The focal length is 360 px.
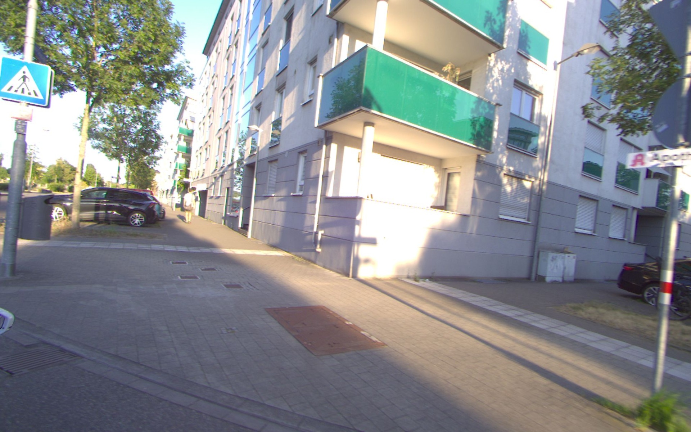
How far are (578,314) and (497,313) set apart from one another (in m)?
2.10

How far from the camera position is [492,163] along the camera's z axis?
10564mm

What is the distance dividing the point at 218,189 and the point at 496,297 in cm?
2064

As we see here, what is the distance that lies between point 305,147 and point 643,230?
64.0 ft

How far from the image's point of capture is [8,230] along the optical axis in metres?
9.65

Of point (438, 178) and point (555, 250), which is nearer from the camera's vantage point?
point (438, 178)

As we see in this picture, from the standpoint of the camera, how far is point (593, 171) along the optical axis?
14.1 meters

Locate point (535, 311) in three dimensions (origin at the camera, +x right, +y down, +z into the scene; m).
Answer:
(3.71, 1.62, 7.00)

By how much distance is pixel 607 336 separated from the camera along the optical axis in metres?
5.88

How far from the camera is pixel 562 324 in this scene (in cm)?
625

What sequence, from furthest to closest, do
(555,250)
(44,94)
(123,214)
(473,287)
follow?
(123,214), (555,250), (473,287), (44,94)

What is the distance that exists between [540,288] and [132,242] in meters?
11.8

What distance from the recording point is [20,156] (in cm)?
5840

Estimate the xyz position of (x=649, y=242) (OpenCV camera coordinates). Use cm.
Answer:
(1626, 88, 1910)

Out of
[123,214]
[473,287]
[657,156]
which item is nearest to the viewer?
[657,156]

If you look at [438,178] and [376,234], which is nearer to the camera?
[376,234]

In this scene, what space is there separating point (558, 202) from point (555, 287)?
3.29m

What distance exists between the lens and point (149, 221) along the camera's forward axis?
15065 millimetres

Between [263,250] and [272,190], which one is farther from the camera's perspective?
[272,190]

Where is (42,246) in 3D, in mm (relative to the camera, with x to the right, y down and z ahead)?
(-7062, 455, 8242)

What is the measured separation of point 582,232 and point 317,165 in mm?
11190

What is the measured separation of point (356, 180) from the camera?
9868mm

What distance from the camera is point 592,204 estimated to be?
47.3ft
